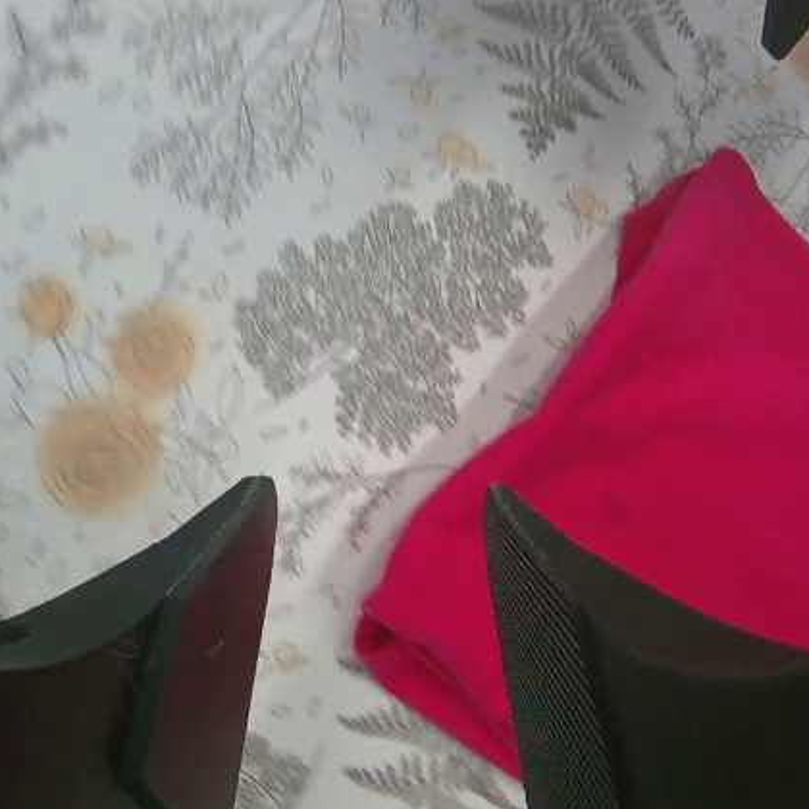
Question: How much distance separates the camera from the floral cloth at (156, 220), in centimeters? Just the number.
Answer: 27.2

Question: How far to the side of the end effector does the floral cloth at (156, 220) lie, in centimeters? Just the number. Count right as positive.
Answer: -8.0

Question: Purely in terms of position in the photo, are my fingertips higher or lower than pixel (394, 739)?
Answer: higher

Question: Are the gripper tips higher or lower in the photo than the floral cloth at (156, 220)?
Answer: lower

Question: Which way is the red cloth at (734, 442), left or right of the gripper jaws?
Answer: right

